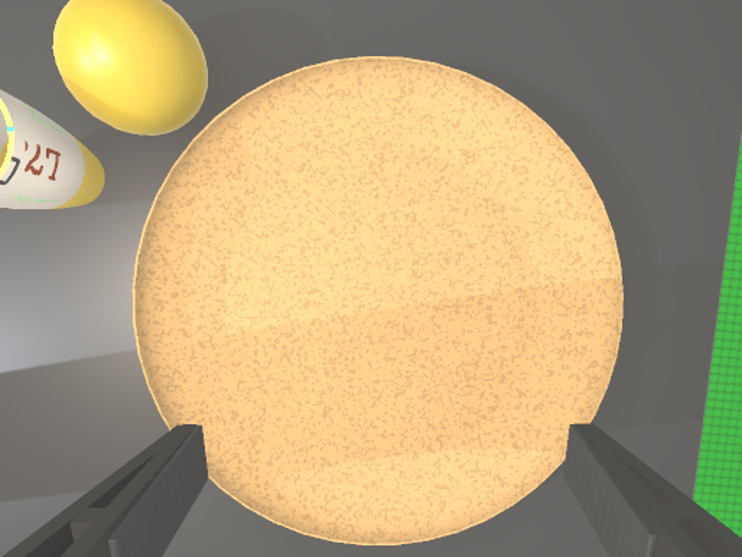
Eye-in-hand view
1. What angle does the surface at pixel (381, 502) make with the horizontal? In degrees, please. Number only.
25
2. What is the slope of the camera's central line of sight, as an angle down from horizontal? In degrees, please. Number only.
88
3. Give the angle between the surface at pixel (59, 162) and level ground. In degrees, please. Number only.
85
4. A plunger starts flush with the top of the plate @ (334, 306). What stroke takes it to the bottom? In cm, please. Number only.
2.0
